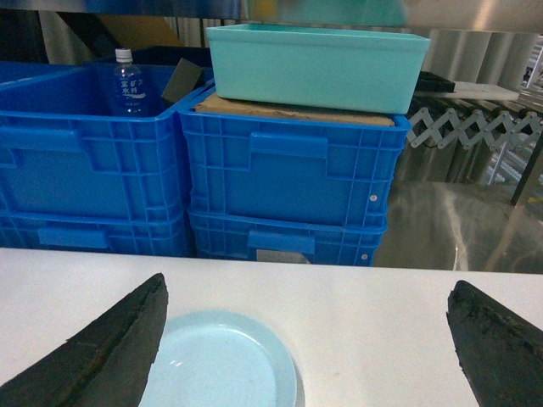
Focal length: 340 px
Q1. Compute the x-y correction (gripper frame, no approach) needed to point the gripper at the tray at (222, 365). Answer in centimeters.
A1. Left: 6.8 centimeters / down: 25.0 centimeters.

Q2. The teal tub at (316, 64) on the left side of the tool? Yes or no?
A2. No.

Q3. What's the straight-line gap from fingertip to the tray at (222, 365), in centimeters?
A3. 29.9 centimeters.

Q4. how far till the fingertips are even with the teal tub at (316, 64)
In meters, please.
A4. 0.446 meters.

